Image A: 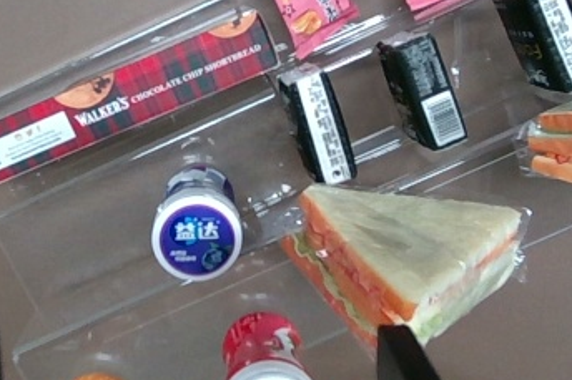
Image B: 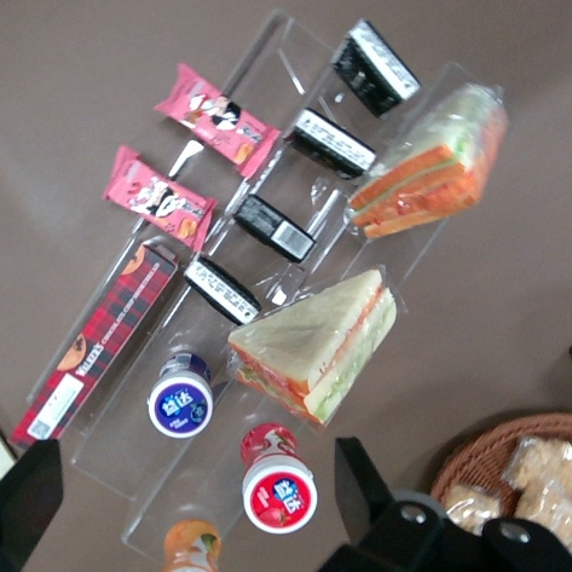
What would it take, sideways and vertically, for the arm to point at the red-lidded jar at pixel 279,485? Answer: Move 44 mm right and 118 mm down to align with the red-lidded jar at pixel 279,485.
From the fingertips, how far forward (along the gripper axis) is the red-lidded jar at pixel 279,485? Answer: Roughly 171 mm.
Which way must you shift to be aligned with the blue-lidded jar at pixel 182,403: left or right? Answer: The answer is left.
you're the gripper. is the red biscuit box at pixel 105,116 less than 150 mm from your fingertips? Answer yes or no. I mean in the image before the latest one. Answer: No.
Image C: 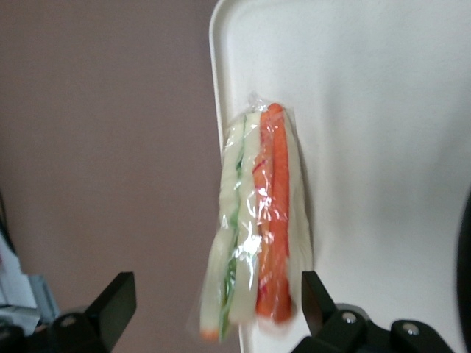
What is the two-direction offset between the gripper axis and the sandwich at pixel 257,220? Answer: Shift 21 mm right and 23 mm up.
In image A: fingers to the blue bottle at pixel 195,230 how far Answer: The fingertips are 230 mm from the blue bottle at pixel 195,230.
